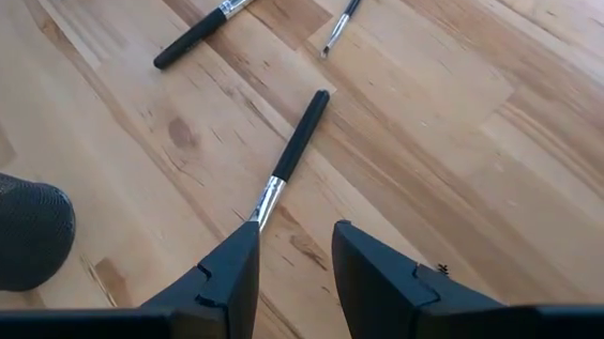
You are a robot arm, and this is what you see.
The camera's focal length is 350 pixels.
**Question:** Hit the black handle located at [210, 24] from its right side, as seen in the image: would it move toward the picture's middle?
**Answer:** no

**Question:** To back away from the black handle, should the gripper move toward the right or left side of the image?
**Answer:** right

